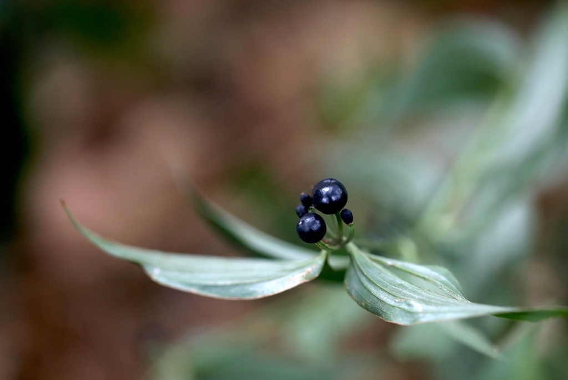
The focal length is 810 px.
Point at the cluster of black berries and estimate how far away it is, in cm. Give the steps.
Location: (324, 204)
Endpoints: (300, 238), (340, 183)
Size in pixels = √((340 − 300)² + (238 − 183)²) = 68 px
Physical size ≈ 1.4 cm
Distance = focal length × physical size ÷ size in pixels = 810 × 1.4 ÷ 68 = 16.7 cm
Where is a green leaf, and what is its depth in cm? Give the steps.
Location: (213, 268)
Endpoints: (72, 223), (313, 278)
Size in pixels = √((313 − 72)² + (278 − 223)²) = 247 px
Physical size ≈ 5.3 cm
Distance = focal length × physical size ÷ size in pixels = 810 × 5.3 ÷ 247 = 17.4 cm
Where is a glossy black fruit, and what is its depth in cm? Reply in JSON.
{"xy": [329, 196], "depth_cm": 16.0}
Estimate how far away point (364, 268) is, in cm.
16.5
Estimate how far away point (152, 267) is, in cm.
17.6
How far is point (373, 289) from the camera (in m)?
0.160
